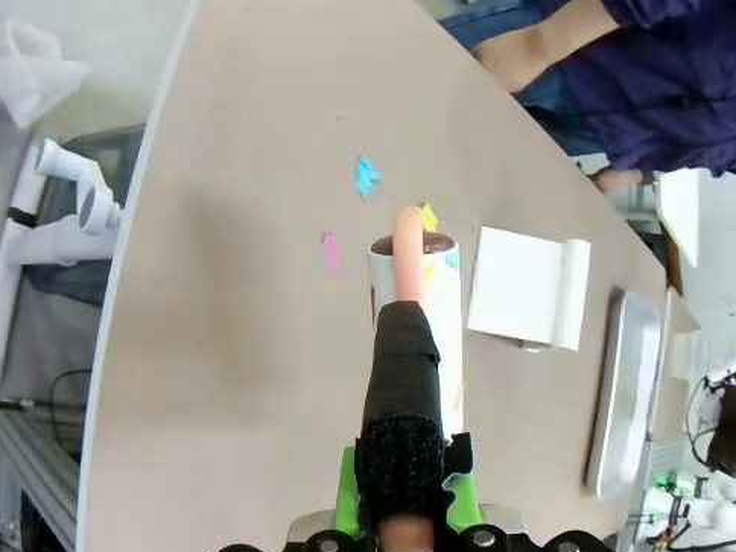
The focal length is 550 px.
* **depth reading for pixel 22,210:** 36.3 in
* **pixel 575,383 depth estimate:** 29.4 in
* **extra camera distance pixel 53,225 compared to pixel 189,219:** 15.7 in
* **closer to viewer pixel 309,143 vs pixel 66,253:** pixel 309,143
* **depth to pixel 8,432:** 28.6 in
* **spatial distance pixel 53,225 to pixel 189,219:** 20.9 in
